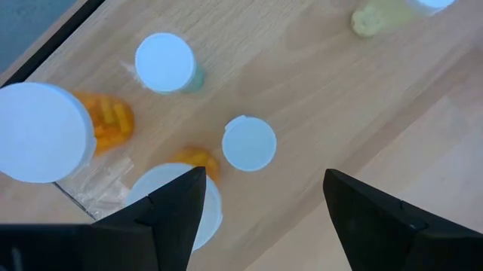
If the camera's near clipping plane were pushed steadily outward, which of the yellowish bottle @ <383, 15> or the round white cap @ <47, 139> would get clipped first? The round white cap
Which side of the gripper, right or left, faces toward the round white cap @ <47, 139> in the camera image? Left
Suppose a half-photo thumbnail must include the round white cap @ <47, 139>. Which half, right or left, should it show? Left
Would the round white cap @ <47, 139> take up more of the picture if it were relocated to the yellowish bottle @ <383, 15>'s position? No
